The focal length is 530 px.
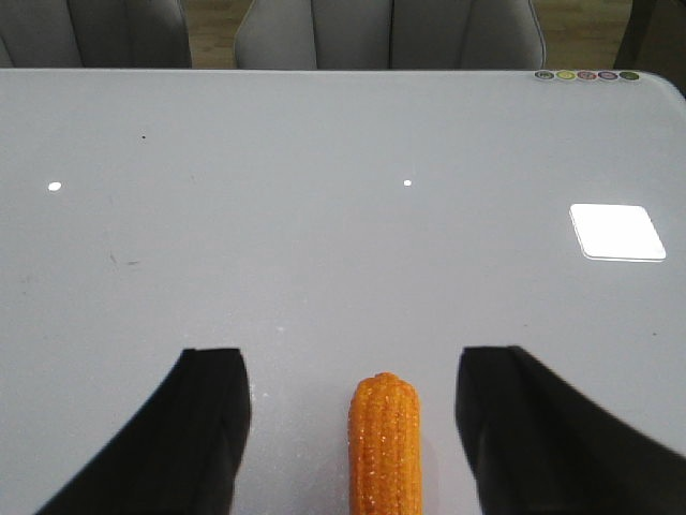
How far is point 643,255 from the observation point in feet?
1.58

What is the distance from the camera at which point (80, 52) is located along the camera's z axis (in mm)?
1038

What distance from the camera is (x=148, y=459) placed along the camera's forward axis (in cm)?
7.9

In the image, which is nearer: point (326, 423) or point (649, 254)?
point (326, 423)

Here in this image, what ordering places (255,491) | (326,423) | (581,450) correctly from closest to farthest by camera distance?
1. (581,450)
2. (255,491)
3. (326,423)

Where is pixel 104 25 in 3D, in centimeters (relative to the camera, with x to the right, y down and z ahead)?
(-43.5, -40.7, 98.7)

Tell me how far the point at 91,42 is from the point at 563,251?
94.6 cm

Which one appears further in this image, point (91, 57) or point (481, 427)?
point (91, 57)

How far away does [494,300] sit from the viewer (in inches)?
17.64

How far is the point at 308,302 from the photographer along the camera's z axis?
45.2 centimetres

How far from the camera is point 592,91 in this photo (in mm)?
702

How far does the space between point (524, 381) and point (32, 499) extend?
35.9cm

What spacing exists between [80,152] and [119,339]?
29.7cm

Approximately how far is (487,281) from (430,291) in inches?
2.04

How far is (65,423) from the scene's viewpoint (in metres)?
0.38

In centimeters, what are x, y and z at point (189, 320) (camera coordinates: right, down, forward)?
(-12.5, 6.2, 44.0)

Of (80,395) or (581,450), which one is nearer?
(581,450)

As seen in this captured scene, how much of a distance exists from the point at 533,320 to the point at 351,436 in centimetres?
19.2

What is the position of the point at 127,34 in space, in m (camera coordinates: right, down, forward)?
(-0.390, -0.385, 0.978)

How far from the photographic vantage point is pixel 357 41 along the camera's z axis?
87.6cm

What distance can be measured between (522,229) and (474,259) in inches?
2.60

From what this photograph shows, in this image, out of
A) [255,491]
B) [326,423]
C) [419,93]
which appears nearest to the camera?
[255,491]

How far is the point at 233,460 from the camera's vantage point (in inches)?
3.92
